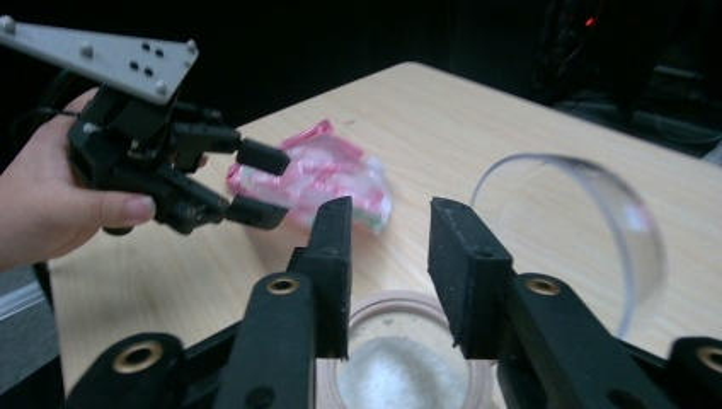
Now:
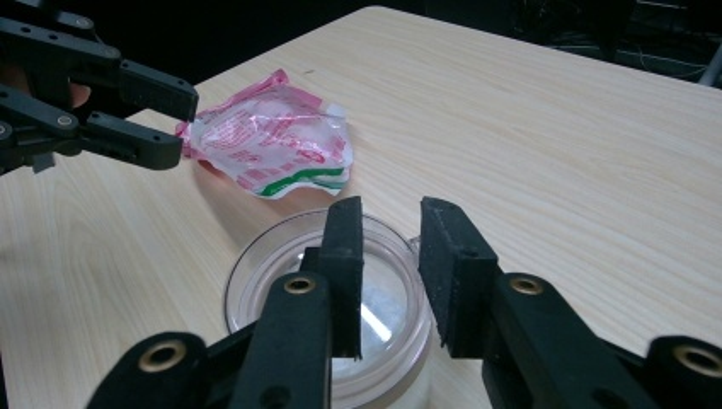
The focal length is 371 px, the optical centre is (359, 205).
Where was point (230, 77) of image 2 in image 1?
[276, 121]
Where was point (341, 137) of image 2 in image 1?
[380, 187]
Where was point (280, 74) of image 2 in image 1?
[325, 123]
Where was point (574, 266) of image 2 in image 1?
hidden
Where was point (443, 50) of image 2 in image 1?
[477, 112]
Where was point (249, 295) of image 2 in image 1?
hidden
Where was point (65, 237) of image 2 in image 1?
[122, 263]
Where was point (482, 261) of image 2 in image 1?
on the gripper
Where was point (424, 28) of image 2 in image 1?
[459, 88]
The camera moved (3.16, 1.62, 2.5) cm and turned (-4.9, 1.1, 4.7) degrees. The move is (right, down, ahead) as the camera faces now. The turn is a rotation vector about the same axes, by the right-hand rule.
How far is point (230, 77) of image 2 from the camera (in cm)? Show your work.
In image 1: (276, 121)
Lens distortion: small
Without the rotation = (276, 121) rotated by (4.9, -1.1, -4.7) degrees = (258, 94)
Shift in x = 258 - 230 = 28 px
Pixels from centre = 258 - 359 = -101 px
Depth = (focal length * move right - pixels from centre * move ahead) / shift = (371 * 3.16 - (-101) * 2.5) / 28 = (1172.36 - (-252.5)) / 28 = 1424.86 / 28 = 50.9 cm
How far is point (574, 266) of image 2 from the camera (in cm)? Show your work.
In image 1: hidden, so can't triangulate
Estimated depth ~ 24.6 cm
